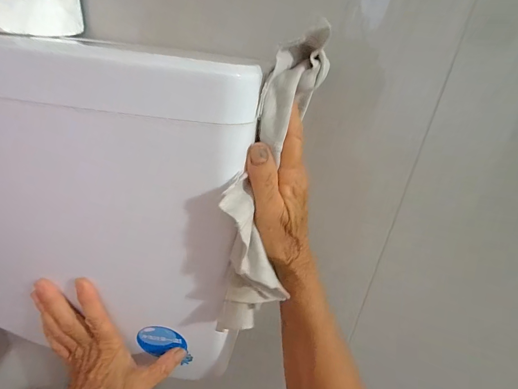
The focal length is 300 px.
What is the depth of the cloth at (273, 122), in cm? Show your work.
Endpoints: (294, 41), (241, 330)
Actual size ~ 21.9 cm
Apparent size = sqrt((294 - 241)**2 + (330 - 41)**2) = 294 px
Depth = focal length * actual size / apparent size = 300 * 21.9 / 294 = 22.3 cm
